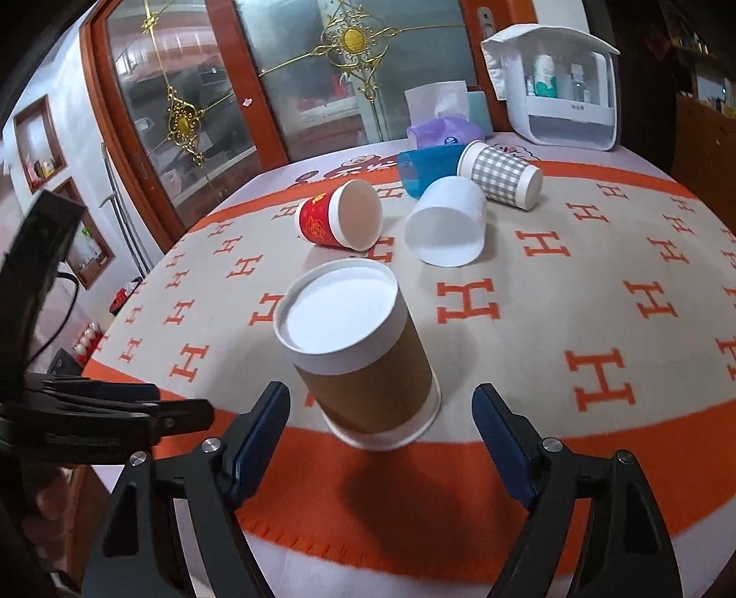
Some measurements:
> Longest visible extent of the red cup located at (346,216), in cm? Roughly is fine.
9 cm
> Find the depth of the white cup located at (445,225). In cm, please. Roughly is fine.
22 cm
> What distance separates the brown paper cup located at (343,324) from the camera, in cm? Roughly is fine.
11 cm
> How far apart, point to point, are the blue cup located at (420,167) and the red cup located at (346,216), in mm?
140 mm
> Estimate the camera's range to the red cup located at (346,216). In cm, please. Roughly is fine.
26 cm
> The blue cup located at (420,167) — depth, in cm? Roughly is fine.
32 cm
